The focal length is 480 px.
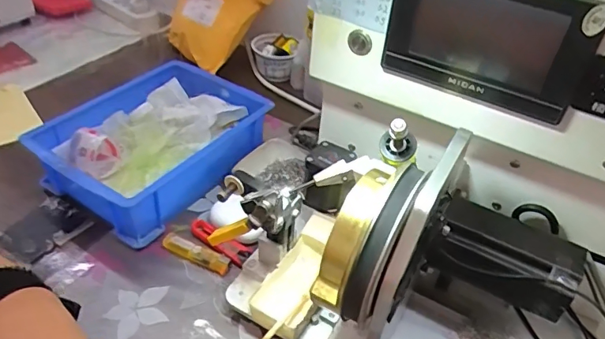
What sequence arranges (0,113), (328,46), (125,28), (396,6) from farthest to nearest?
(125,28), (0,113), (328,46), (396,6)

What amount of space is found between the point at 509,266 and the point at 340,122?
20.8 cm

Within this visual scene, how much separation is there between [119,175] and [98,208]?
0.052 m

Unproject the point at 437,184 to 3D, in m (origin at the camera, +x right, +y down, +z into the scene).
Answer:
(0.086, 0.010, 0.310)

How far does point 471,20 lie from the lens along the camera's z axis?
16.48 inches

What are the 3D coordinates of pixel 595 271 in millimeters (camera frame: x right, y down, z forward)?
(253, 89, 418)

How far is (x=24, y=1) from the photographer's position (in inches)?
41.40

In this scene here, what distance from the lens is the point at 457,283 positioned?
47.6 centimetres

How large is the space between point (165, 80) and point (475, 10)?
0.454 metres

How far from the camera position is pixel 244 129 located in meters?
0.594

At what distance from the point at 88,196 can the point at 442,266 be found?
0.413 metres

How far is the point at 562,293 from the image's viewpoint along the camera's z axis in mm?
369

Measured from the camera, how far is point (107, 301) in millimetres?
478

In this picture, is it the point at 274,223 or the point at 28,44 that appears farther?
the point at 28,44

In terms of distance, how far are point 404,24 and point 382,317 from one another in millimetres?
215

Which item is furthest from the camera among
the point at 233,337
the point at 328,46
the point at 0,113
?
the point at 0,113

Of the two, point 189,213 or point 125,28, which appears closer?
point 189,213

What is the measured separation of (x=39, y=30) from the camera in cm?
95.7

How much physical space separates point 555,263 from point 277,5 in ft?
2.005

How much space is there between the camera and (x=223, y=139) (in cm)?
55.7

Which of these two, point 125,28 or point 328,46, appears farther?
point 125,28

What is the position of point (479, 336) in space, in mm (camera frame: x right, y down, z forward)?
(161, 152, 441)

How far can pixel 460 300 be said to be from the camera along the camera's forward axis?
471 mm
